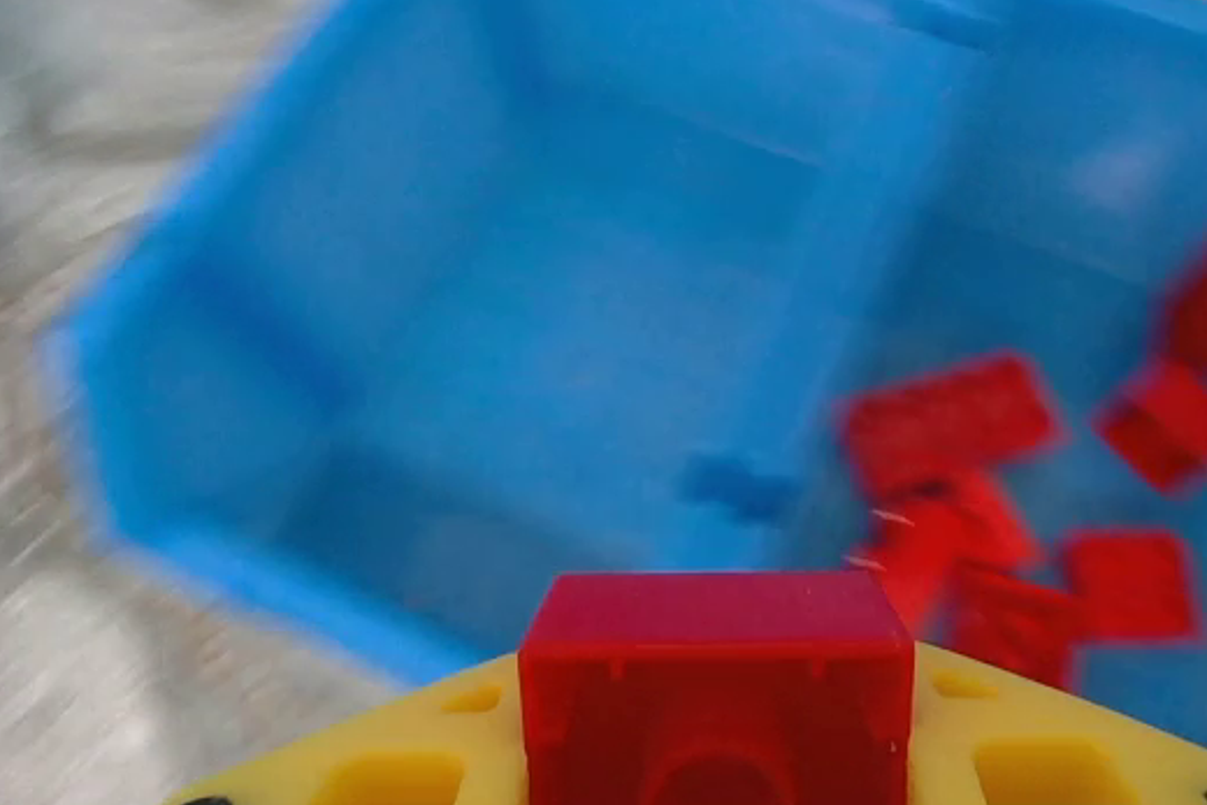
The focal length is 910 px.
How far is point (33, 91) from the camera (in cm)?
36.3
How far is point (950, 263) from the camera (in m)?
0.330
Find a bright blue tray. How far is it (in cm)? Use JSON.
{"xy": [193, 379], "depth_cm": 22.6}
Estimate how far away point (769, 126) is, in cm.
33.4
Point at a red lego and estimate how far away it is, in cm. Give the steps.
Pixel: (718, 687)
Opposite edges: (525, 740), (911, 740)
Size in the image = 911 - 525 = 386 px
Physical size ≈ 2.9 cm
Distance from the camera = focal length * physical size / size in the image = 910 * 2.9 / 386 = 6.8 cm
